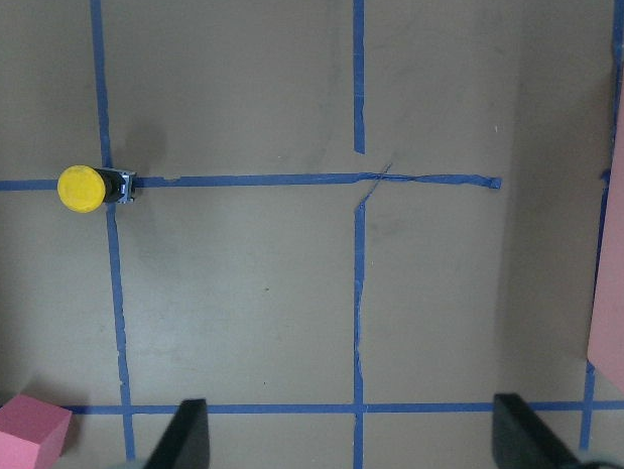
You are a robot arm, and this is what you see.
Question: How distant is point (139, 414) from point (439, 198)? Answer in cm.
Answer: 37.8

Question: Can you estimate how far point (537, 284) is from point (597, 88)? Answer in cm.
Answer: 19.1

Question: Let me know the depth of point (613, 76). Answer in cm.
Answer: 42.8

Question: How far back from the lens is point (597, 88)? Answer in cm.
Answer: 43.0

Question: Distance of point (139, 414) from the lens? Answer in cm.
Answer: 48.9

